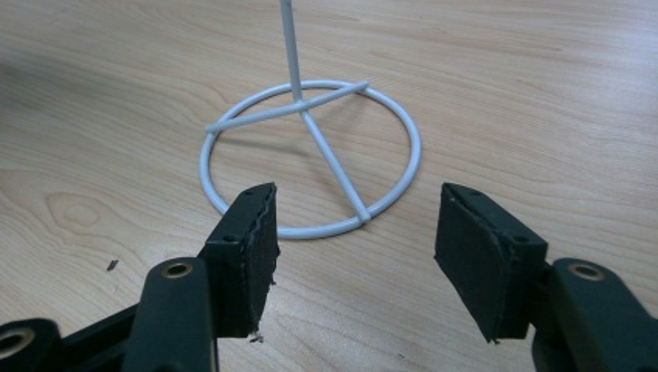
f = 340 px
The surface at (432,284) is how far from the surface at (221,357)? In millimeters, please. 94 millimetres
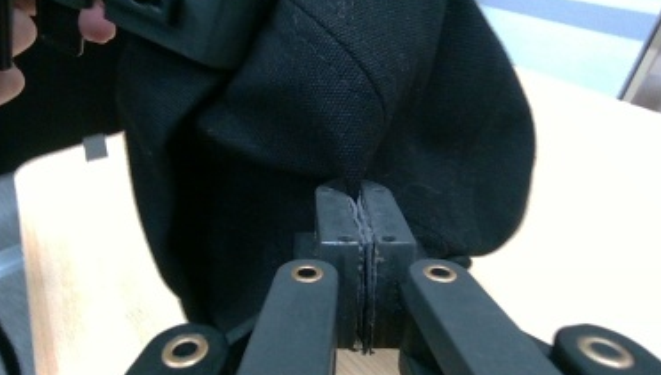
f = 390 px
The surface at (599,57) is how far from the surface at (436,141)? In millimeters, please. 1339 millimetres
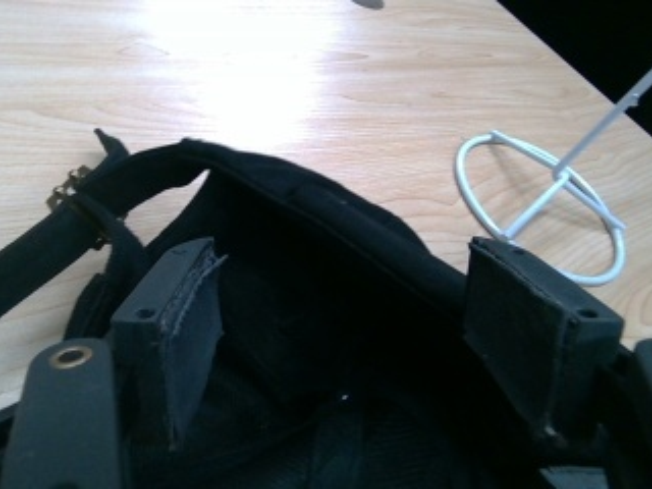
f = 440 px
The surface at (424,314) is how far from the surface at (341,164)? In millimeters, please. 177 millimetres
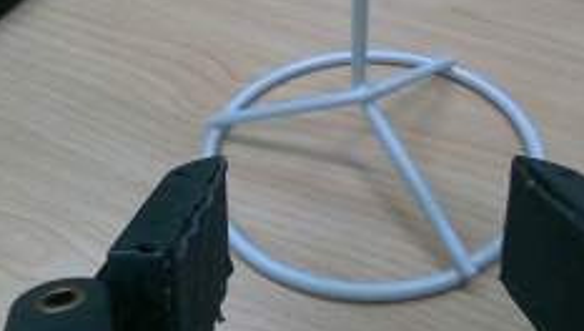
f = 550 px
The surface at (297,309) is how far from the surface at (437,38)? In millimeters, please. 167 millimetres
